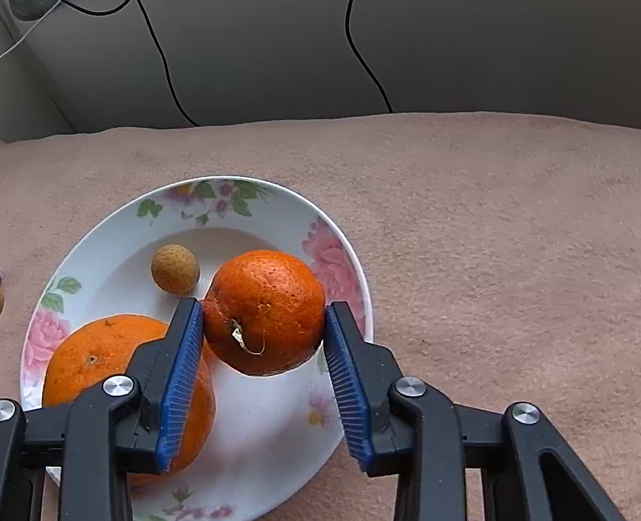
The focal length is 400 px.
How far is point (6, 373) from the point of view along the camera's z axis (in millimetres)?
195

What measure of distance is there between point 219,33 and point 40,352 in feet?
1.124

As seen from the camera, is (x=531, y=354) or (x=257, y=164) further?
(x=257, y=164)

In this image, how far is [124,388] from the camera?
2.90 inches

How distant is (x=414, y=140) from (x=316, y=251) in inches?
4.44

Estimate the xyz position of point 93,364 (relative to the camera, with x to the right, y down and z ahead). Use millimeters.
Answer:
(-80, 40, 123)

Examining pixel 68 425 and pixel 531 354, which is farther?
pixel 531 354

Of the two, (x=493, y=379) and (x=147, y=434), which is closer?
(x=147, y=434)

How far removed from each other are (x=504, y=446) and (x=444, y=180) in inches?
6.78

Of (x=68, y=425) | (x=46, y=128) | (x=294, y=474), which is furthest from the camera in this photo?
(x=46, y=128)

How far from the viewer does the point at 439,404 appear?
0.261ft

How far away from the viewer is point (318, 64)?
366 millimetres

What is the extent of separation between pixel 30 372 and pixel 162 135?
21.8 cm

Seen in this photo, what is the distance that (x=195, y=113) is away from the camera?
17.75 inches

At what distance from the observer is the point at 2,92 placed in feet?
1.312

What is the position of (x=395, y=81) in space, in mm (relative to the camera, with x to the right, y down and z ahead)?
(80, -177, 367)

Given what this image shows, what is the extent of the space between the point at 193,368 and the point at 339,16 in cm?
33.6

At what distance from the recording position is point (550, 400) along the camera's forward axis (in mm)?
145

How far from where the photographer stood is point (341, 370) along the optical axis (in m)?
0.100

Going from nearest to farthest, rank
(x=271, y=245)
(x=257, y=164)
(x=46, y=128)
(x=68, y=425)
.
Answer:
(x=68, y=425)
(x=271, y=245)
(x=257, y=164)
(x=46, y=128)

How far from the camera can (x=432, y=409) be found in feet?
0.255

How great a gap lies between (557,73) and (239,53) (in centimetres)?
33.5

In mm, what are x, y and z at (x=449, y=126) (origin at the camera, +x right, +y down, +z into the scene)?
(87, -84, 242)
